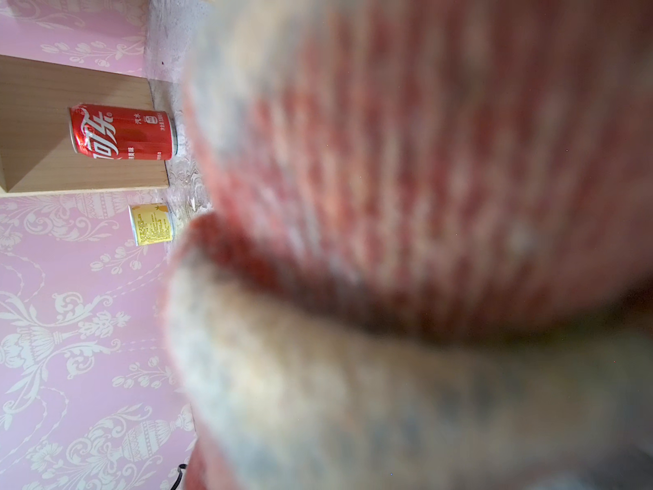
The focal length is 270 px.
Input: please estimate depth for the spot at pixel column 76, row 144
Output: about 35 centimetres
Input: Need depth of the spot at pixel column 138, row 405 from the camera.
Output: about 69 centimetres
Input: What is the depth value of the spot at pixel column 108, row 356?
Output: about 66 centimetres
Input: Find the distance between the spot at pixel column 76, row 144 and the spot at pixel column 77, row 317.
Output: about 47 centimetres
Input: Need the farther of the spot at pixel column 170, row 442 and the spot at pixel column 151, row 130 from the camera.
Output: the spot at pixel column 170, row 442
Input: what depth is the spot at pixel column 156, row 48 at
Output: about 43 centimetres
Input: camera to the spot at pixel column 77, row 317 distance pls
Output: about 63 centimetres
